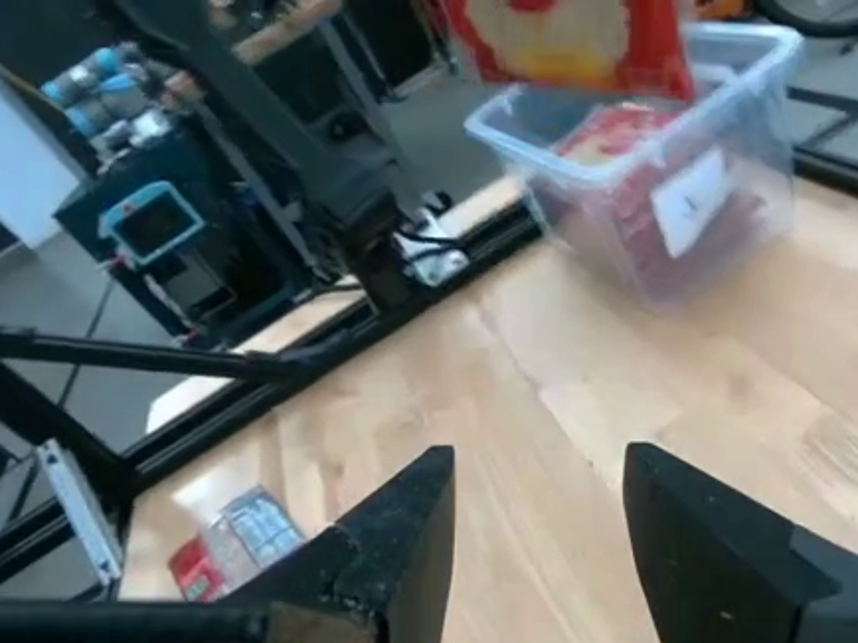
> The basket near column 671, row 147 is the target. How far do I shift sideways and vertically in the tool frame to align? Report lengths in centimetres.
The gripper should go 11.8 centimetres to the right and 3.9 centimetres up.
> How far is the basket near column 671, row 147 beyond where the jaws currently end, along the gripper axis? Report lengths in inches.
Estimated 13.7 inches.
